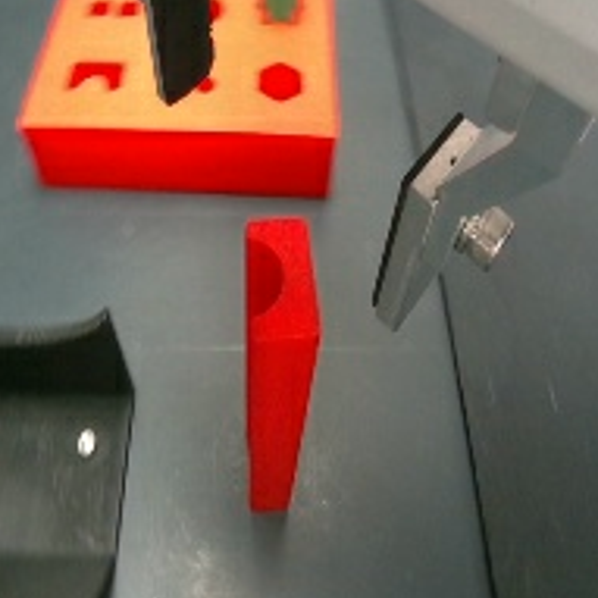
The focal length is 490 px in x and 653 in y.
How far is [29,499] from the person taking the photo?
26.7cm

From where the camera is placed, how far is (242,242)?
0.36 meters

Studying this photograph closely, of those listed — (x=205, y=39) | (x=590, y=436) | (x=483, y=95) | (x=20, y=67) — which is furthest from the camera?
(x=20, y=67)

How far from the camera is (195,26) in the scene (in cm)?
13.5

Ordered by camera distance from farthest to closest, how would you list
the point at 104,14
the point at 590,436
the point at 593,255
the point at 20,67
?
1. the point at 20,67
2. the point at 104,14
3. the point at 593,255
4. the point at 590,436

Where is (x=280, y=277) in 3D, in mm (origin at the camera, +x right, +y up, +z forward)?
(-7, 6, 178)

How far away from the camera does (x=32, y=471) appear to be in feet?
0.90

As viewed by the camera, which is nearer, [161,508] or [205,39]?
[205,39]

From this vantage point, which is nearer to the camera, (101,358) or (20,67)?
(101,358)

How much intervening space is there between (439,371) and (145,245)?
8.55 inches

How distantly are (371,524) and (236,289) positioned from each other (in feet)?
0.47

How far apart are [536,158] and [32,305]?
0.33 metres

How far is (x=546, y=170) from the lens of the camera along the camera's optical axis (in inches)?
3.88

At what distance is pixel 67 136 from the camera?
33.5cm

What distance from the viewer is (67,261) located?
34.3 centimetres

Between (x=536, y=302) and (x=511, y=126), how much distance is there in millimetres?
225

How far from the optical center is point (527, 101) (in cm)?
9.4

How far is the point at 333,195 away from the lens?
388mm

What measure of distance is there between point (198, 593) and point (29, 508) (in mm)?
101

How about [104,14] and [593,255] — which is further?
[104,14]

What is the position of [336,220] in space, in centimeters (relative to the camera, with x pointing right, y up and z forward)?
(2.8, 4.5, 37.8)

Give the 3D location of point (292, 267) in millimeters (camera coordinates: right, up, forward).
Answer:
(-2, 8, 172)

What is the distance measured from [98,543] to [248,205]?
0.677 ft
